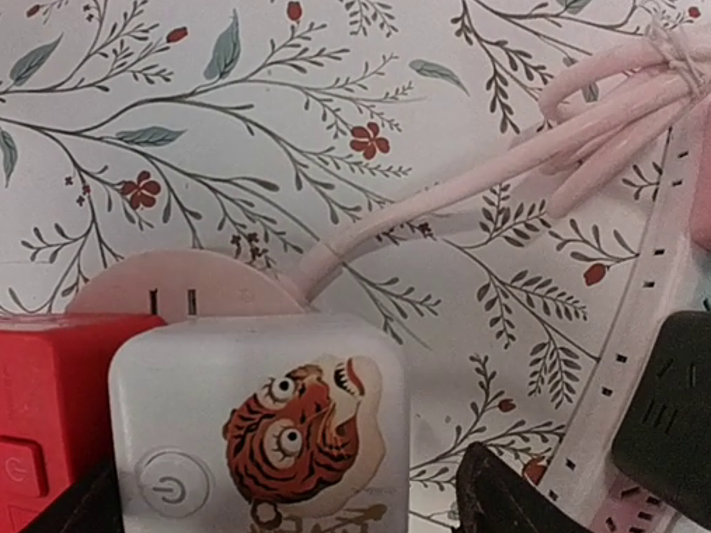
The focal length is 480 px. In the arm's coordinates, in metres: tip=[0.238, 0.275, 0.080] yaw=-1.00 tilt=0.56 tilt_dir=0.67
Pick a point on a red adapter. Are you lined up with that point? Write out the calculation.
Red adapter: pixel (0, 396)
Going straight down, the gripper lands at: (293, 475)
Error right in the image: about -0.060 m
Error up in the image: about 0.018 m
Image right, in the arm's axes = (cos(yaw), sin(yaw)) = (cos(-1.00), sin(-1.00)) = (0.540, -0.841)
Image up, in the arm's axes = (-sin(yaw), cos(yaw)) = (0.841, 0.540)
Move = error right * image right + error up * image up = -0.060 * (0.540, -0.841) + 0.018 * (0.841, 0.540) = (-0.017, 0.060) m
Target = tip + move = (0.238, 0.275) + (-0.017, 0.060) = (0.221, 0.335) m
Length of the move = sqrt((-0.017)^2 + 0.060^2) = 0.062 m
Lined up (within 0.02 m)? 0.062 >= 0.02, so no
